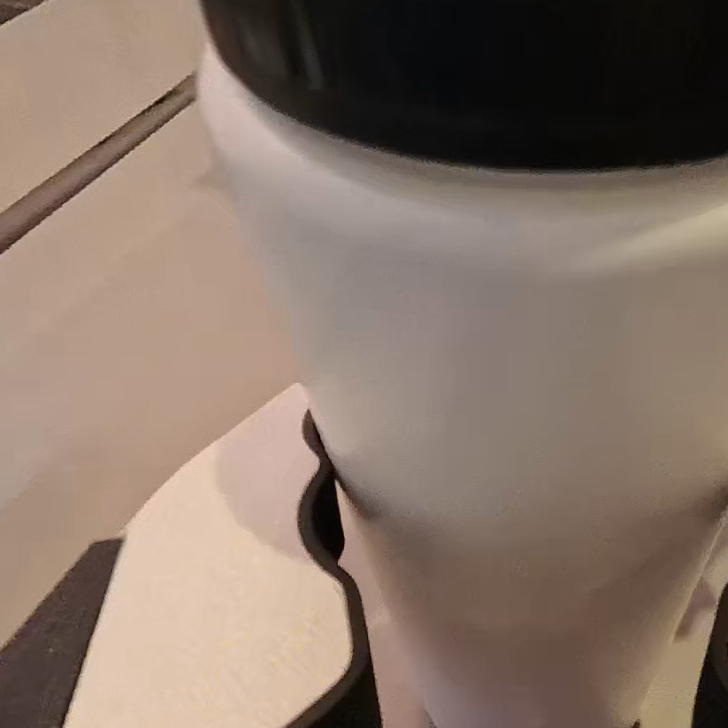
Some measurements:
[request] What is the depth value of pixel (x=605, y=72)? Roughly is fine. Tell me briefly.
[reply] It's about 2 in away.
[request] Length of the straight line joining pixel (x=379, y=140) and pixel (x=304, y=454)? Roughly is fine. Tell me briefly.
[reply] Looks like 2 in.
[request] From the camera's viewpoint, is pixel (x=616, y=473) closer in than pixel (x=46, y=463)?
[reply] Yes.
[request] distance from camera to pixel (x=304, y=454)? Roughly is fine. Tell me briefly.
[reply] Looks like 4 in.
